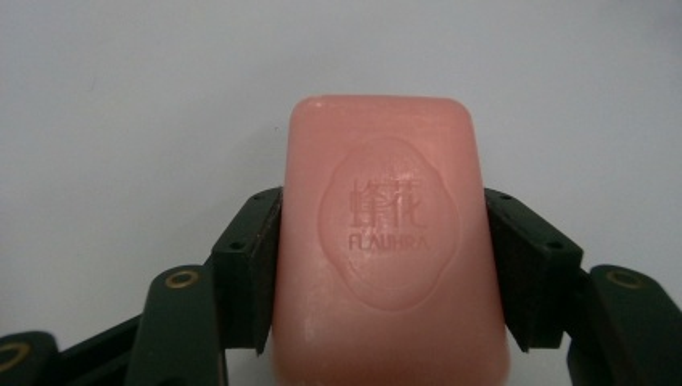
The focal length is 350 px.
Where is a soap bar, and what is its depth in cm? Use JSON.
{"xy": [386, 319], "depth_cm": 7.3}
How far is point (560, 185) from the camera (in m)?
0.13
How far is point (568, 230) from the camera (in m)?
0.12
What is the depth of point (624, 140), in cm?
13.6
